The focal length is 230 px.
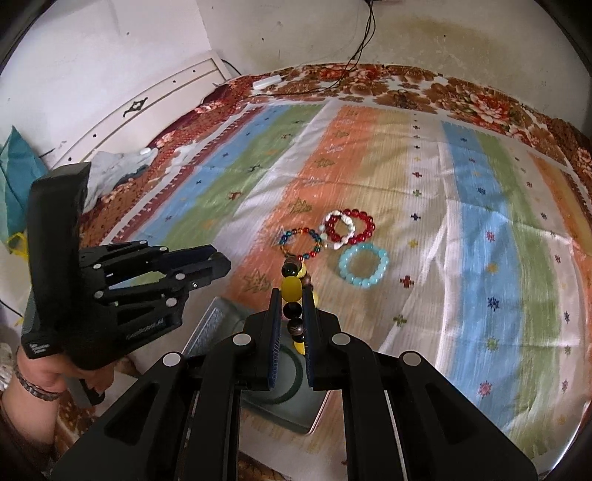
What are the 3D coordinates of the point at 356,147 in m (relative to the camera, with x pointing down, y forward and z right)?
(-0.216, 0.472, 0.138)

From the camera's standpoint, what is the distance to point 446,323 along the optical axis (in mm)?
215

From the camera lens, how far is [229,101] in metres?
0.87

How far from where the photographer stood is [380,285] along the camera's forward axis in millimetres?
274

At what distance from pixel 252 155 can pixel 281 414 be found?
1.714ft

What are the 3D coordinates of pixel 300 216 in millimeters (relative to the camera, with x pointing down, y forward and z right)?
(-42, 370, 10)

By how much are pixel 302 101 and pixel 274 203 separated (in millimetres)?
555

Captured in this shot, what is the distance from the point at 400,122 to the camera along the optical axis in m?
0.52

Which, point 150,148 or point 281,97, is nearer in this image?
point 150,148

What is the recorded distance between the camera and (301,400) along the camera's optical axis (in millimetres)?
195

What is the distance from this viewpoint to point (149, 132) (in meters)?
0.79

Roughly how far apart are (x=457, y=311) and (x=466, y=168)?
0.34 metres

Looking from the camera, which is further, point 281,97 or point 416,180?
point 281,97

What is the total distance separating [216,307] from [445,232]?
33.1 centimetres

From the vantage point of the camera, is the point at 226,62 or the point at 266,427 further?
the point at 226,62

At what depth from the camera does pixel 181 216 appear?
1.406 ft

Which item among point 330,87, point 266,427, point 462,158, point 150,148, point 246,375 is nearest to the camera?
point 246,375

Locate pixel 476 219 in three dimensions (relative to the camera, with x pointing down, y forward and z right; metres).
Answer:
(-0.039, 0.292, 0.303)

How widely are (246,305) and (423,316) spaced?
0.22 meters

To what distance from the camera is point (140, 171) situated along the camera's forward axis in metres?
0.61

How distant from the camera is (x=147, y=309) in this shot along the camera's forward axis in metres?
0.11

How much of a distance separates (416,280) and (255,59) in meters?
1.31

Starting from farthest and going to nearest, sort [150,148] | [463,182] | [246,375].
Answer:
[150,148]
[463,182]
[246,375]
